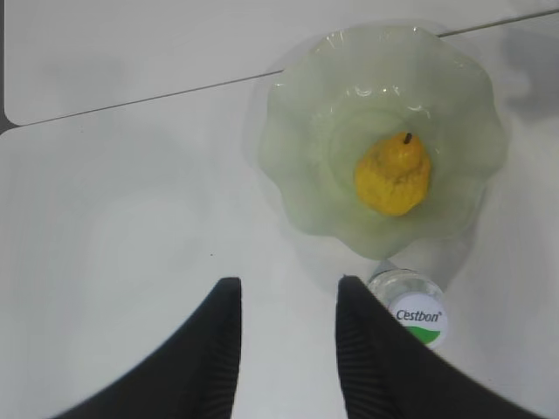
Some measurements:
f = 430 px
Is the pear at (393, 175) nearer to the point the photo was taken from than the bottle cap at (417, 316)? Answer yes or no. No
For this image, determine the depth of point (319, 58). 0.421 metres
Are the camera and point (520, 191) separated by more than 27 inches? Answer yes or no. No
